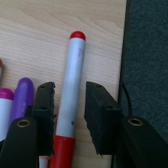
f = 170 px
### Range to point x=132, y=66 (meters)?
0.881 meters

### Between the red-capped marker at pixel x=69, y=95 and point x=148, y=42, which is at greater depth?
Point x=148, y=42

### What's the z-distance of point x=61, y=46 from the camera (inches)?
6.1 inches

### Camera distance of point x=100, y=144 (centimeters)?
7.9 centimeters

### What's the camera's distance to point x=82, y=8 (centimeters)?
16.9 centimeters

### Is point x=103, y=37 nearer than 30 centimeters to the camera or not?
Yes

